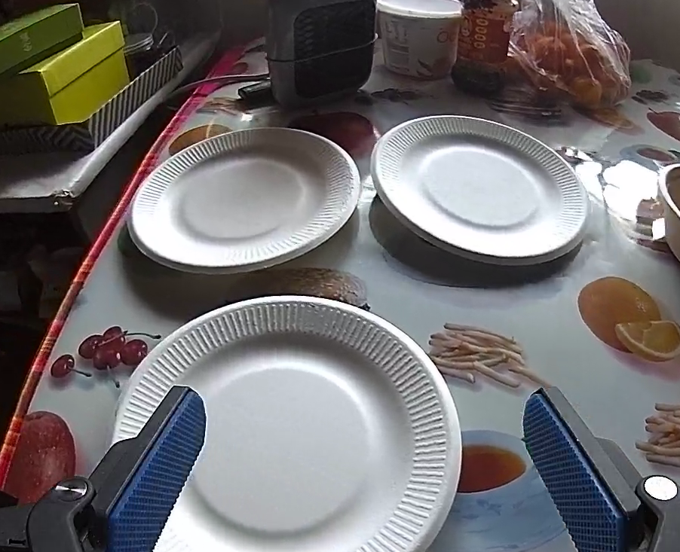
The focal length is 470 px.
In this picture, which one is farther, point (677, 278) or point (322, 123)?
point (322, 123)

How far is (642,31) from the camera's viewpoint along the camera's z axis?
1.975 ft

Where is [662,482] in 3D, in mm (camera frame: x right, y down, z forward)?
(61, 40, 66)

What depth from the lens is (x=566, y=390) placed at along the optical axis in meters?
0.230

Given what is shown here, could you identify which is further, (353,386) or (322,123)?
(322,123)

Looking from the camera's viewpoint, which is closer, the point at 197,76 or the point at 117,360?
the point at 117,360

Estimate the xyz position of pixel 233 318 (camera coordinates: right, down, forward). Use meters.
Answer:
(-0.062, 0.025, 0.263)

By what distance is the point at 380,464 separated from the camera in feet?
0.690

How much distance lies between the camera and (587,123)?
0.446m

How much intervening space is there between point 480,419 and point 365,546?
9.0cm

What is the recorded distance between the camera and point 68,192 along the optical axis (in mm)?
397

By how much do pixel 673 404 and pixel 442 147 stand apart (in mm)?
272

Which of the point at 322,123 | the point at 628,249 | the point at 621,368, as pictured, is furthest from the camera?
the point at 322,123

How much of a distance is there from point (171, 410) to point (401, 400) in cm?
15.0

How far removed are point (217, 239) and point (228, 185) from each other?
6.4 cm

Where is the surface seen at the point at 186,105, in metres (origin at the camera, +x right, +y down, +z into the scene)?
(-0.180, -0.196, 0.492)

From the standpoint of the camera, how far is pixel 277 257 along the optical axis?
0.285m

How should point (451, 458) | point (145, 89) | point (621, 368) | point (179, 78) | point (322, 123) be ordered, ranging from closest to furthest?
point (451, 458) → point (621, 368) → point (322, 123) → point (145, 89) → point (179, 78)

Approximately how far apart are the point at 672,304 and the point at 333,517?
0.265m

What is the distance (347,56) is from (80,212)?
329 millimetres

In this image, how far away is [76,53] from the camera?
1.374ft

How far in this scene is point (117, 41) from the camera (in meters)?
0.480

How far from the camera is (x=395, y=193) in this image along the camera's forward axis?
0.324 meters
